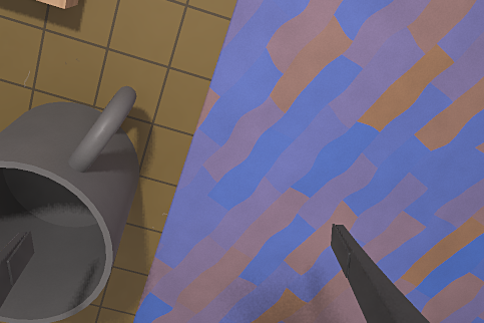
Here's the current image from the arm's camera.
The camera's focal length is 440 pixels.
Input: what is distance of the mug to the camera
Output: 28.3 centimetres from the camera.
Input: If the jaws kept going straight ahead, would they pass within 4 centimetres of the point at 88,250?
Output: no
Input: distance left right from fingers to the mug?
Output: It comes to 9.9 centimetres left.
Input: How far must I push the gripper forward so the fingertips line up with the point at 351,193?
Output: Close to 12.8 centimetres.
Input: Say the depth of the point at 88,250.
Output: That's 25.9 centimetres.
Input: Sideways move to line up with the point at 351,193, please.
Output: 10.3 centimetres right or so.
